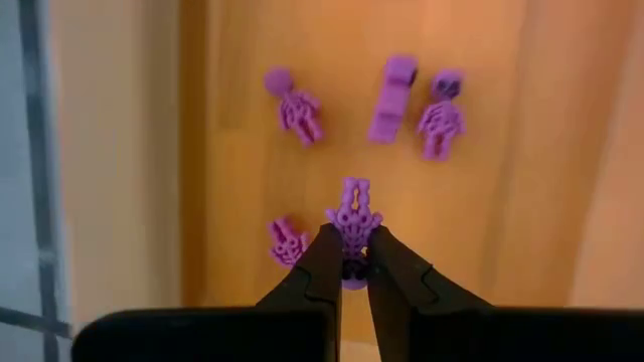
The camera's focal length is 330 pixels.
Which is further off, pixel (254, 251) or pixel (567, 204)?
Pixel (254, 251) sits farther back.
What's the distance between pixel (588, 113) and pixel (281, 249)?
Around 13.6 centimeters, point to point.
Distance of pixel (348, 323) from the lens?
Maybe 15.8 centimeters.
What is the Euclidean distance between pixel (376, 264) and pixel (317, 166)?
Estimated: 7.4 centimeters.
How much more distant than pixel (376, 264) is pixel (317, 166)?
About 6.7 centimeters further away.
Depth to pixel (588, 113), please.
That's 12.5 centimeters.
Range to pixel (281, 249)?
14.6 centimeters or so.
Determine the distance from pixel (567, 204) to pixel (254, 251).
Estimated: 13.9 centimeters.
